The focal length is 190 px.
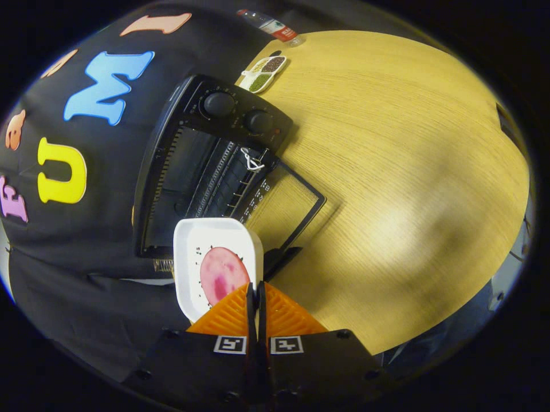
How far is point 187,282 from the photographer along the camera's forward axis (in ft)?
0.696

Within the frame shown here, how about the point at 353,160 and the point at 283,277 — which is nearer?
the point at 353,160

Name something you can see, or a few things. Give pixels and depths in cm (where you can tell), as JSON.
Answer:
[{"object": "wire rack", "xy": [227, 183]}, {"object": "wooden table", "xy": [405, 171], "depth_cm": 17.5}, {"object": "small divided dish", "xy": [264, 73], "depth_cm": 35.9}, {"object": "black toaster oven", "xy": [210, 149]}, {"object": "plastic bottle", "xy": [270, 26]}, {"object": "white square plate", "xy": [209, 242]}]

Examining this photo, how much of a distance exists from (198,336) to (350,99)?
328 mm

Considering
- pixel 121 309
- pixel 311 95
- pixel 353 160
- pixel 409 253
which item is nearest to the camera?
pixel 409 253

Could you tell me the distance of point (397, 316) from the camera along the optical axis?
14.8 cm

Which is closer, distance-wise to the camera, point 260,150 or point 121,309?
point 260,150

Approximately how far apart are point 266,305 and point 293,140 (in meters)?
0.269

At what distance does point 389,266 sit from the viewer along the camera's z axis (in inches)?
6.93

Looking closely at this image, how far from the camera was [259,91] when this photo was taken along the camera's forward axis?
0.367m

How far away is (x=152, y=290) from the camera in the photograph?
2.303 ft

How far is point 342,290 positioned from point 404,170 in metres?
0.184

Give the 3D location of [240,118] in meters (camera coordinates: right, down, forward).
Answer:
(-0.043, -0.131, 0.217)

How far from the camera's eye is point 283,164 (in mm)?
244

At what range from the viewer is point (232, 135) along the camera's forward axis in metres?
0.232

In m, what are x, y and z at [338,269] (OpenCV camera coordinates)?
(0.083, 0.093, 0.219)

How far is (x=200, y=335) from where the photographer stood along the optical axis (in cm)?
6.0

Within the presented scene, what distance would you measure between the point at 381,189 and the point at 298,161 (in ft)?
0.441
